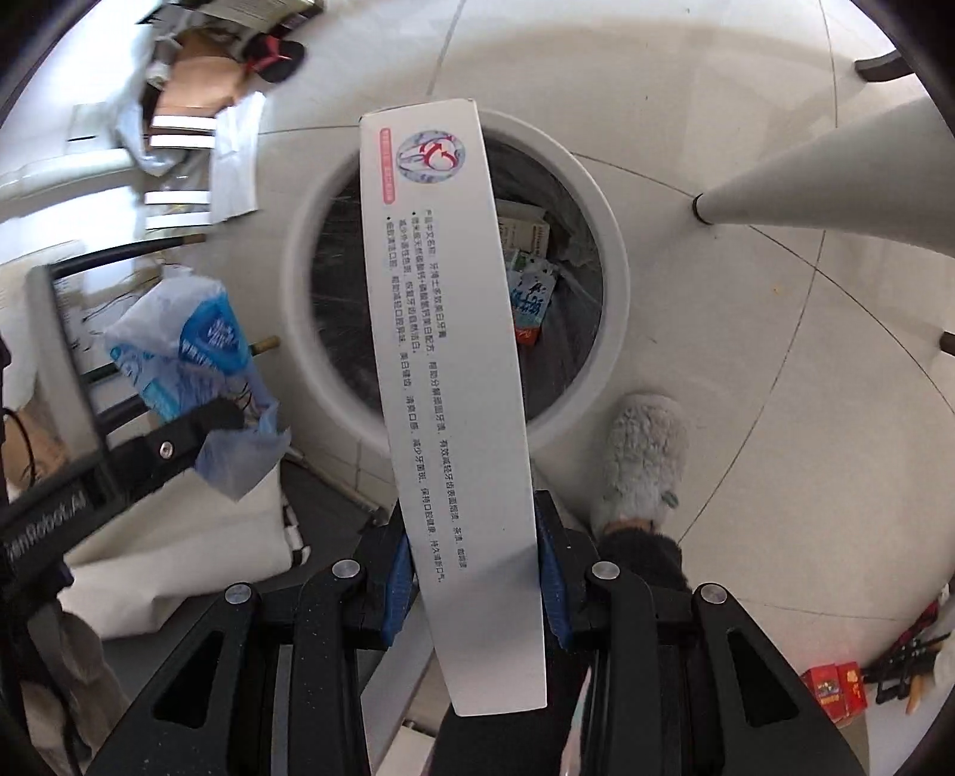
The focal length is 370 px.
The long white toothpaste box — how wide is it in reality, in centimetres? Answer: About 4.1 centimetres
Need the closer of the bin and the grey fluffy slipper to the camera. Answer: The bin
dist the long white toothpaste box @ [446, 334] to the grey fluffy slipper @ [642, 458], in centimetres? Answer: About 39.5 centimetres
